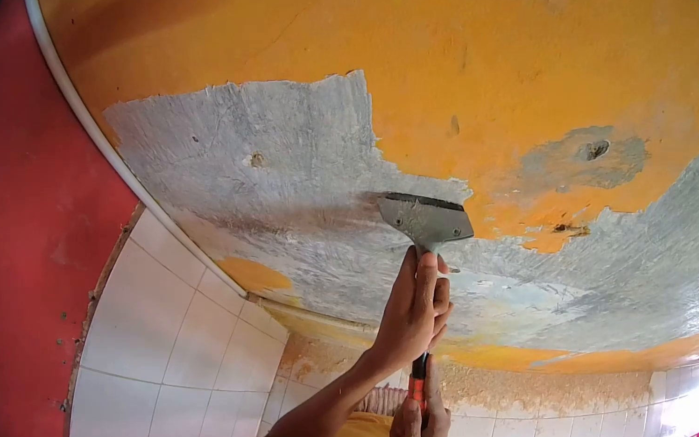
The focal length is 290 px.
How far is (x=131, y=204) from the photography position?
0.472 meters

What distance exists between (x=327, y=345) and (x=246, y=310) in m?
0.641

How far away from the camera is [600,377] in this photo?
3.705 ft

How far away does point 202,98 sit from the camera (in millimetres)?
255

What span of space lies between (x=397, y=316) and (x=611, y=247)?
0.293 metres

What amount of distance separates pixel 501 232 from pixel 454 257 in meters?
0.095

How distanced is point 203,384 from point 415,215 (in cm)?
94.9

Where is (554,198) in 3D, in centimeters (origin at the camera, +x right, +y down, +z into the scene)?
(20.0, -2.3, 23.0)

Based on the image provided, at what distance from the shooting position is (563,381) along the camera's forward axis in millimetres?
1179

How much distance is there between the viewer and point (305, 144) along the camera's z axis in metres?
0.282

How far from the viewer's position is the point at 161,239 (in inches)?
22.18

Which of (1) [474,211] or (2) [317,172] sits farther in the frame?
(2) [317,172]

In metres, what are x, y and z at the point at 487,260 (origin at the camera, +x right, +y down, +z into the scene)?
(0.193, 0.058, 0.369)

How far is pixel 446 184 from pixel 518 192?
73 millimetres

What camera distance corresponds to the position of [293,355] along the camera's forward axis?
1.495 meters

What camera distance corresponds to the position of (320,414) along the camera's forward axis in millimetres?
300

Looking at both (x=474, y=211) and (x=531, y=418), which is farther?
(x=531, y=418)

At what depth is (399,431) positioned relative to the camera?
286mm

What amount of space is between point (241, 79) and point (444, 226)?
0.245 m

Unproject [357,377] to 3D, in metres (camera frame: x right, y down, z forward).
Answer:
(0.006, 0.174, 0.283)

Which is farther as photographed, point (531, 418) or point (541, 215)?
point (531, 418)
